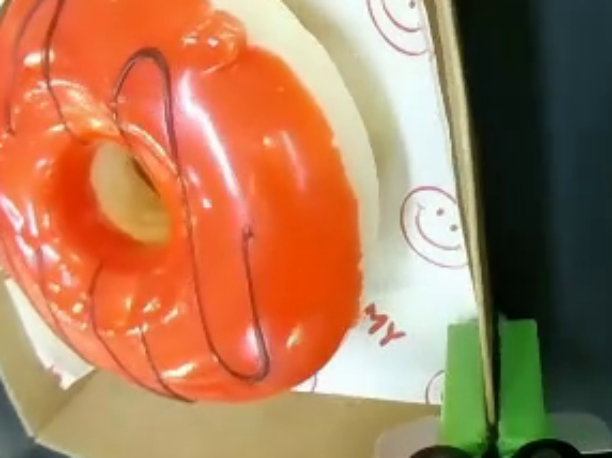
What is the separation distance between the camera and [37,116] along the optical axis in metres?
0.135

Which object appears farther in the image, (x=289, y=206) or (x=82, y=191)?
(x=82, y=191)

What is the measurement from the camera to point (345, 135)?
4.87 inches

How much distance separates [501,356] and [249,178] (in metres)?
0.052

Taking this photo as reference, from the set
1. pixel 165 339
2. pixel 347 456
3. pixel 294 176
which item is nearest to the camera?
pixel 294 176

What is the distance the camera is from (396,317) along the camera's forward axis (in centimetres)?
15.2

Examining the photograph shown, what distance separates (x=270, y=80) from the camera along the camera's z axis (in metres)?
0.117

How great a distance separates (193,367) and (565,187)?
0.078 meters

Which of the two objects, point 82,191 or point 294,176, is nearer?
point 294,176

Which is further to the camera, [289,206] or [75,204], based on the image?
[75,204]

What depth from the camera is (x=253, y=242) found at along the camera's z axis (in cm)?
12.3

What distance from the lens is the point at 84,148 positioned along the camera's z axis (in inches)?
5.57

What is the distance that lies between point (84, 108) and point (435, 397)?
91mm

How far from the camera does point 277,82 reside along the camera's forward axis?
11.8 centimetres

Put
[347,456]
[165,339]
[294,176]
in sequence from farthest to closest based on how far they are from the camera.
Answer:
1. [347,456]
2. [165,339]
3. [294,176]

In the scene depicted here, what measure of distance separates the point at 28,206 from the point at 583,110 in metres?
0.106

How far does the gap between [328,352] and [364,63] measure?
5.1 cm

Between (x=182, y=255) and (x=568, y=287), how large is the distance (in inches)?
3.00

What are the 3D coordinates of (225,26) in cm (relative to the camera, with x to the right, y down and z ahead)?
(-1.3, -3.1, 11.6)

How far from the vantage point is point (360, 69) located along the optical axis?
128 mm

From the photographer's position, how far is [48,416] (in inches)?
7.72

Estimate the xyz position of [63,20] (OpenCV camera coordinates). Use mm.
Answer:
(-43, -34, 126)

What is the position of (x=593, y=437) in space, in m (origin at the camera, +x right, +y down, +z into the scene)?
(0.042, 0.032, 0.109)
